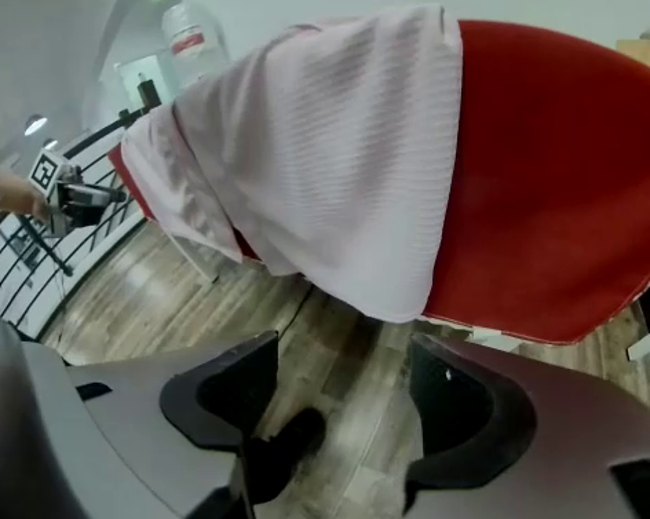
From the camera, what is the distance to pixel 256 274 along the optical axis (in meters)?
1.019

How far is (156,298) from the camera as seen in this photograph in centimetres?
104.3

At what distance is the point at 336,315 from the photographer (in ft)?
2.636

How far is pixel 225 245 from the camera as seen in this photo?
1.147 ft

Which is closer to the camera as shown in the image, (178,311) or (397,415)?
(397,415)

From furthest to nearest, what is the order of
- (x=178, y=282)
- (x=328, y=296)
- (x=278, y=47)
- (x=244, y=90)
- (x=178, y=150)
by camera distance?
(x=178, y=282), (x=328, y=296), (x=178, y=150), (x=244, y=90), (x=278, y=47)

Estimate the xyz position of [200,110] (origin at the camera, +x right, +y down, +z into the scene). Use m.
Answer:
(-0.122, -0.138, 0.153)

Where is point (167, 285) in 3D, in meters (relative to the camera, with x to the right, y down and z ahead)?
(-0.937, 0.175, 1.090)

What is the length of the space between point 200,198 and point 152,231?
1.853 metres

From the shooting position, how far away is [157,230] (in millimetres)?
1538

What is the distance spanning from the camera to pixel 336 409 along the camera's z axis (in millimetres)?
596

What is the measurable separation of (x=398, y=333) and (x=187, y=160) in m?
0.763

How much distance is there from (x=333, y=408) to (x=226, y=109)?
2.503 ft

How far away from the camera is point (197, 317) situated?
914mm

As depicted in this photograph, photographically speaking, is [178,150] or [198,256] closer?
[178,150]

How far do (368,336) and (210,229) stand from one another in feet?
2.046

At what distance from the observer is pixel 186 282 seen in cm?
107.5

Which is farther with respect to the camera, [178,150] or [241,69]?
[178,150]

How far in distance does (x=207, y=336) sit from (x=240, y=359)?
38.24 inches

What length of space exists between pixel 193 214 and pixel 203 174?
4.80 inches

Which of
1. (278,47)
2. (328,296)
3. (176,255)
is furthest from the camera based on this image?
(176,255)

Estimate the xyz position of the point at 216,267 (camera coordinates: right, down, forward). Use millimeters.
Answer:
(-603, 55, 1101)

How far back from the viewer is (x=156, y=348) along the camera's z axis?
2.728 feet
